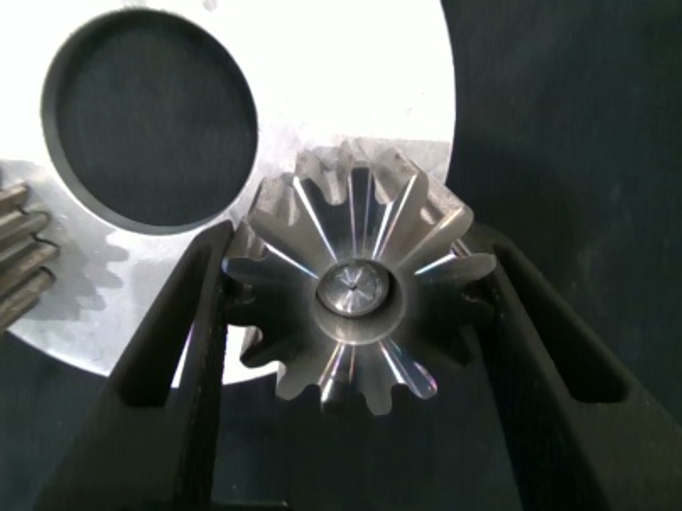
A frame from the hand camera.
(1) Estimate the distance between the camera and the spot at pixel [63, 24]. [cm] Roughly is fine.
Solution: Roughly 11 centimeters.
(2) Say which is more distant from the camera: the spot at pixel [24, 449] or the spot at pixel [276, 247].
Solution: The spot at pixel [24, 449].
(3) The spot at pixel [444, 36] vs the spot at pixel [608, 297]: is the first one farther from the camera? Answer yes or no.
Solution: No.
